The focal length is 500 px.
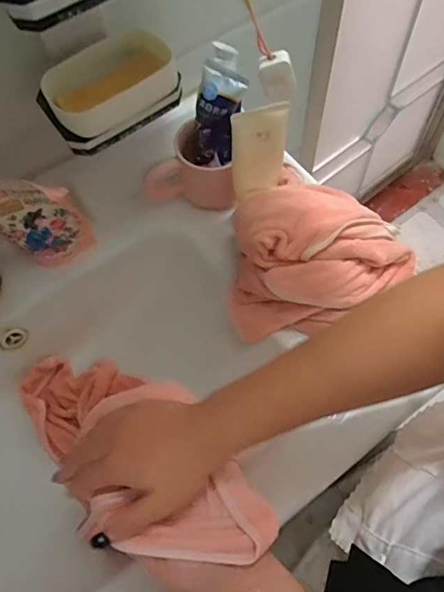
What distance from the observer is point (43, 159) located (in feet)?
1.836

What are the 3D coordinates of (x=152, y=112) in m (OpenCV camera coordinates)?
(-0.068, -0.179, 0.488)

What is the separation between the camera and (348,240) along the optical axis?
49.8 cm

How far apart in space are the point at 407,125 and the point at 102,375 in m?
1.124

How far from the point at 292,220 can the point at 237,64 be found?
0.195 meters

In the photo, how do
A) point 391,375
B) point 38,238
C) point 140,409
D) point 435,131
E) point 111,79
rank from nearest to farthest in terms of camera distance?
point 391,375 → point 140,409 → point 111,79 → point 38,238 → point 435,131

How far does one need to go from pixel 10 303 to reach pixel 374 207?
112.1 cm

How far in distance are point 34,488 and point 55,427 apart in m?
0.072

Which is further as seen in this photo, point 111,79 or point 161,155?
point 161,155

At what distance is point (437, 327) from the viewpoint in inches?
12.37

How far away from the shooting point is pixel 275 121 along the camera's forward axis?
490 millimetres

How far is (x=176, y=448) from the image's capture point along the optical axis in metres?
0.359

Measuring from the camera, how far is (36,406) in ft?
1.991

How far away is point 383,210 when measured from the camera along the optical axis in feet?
4.719

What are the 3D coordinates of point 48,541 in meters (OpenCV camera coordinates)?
(-0.189, 0.268, 0.543)

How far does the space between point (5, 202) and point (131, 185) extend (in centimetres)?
15.5

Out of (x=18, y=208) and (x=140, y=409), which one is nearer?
(x=140, y=409)

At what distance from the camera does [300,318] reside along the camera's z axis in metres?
0.521

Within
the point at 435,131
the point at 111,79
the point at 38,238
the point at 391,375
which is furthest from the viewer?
the point at 435,131

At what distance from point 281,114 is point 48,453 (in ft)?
1.514

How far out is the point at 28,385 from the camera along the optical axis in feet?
2.000

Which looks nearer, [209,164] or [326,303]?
[326,303]

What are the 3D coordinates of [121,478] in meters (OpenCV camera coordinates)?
(-0.074, 0.133, 0.365)
